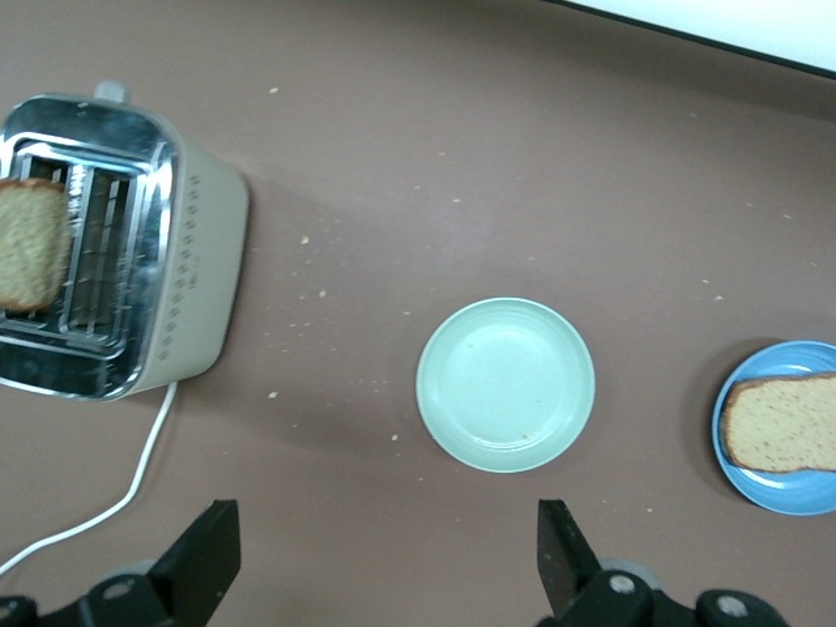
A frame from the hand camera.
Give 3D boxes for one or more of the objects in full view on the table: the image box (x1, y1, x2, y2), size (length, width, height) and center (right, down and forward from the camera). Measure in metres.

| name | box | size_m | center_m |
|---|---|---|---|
| mint green plate | [417, 298, 594, 473] | [0.197, 0.193, 0.015] | [0.100, 0.083, 0.583] |

